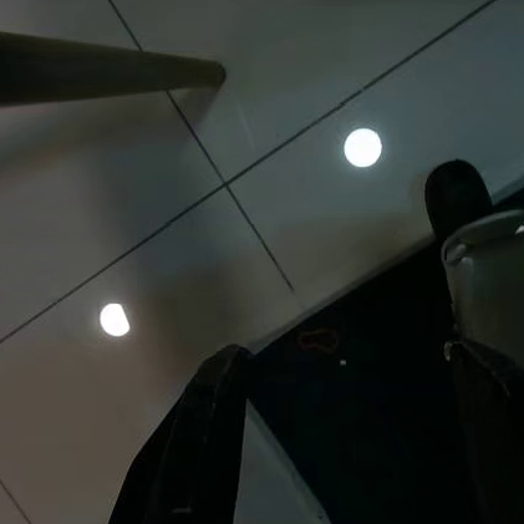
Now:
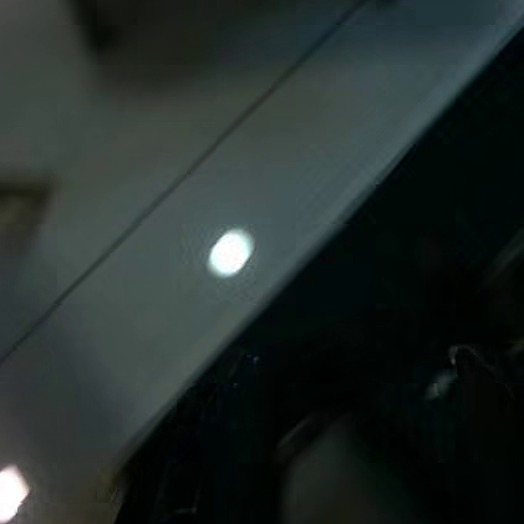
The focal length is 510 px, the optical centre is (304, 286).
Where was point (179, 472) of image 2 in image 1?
on the gripper
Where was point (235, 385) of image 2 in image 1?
on the gripper
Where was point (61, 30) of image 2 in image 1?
out of view
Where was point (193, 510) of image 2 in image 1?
on the gripper
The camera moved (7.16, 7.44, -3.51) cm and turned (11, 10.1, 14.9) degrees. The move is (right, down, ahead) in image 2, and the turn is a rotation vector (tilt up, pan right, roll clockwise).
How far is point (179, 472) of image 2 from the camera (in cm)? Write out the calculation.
Same point in image 1: it moves with the camera, so can't triangulate
Depth by eye ~ 7.5 cm
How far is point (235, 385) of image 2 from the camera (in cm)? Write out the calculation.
Same point in image 1: it moves with the camera, so can't triangulate
Depth by eye ~ 9.8 cm
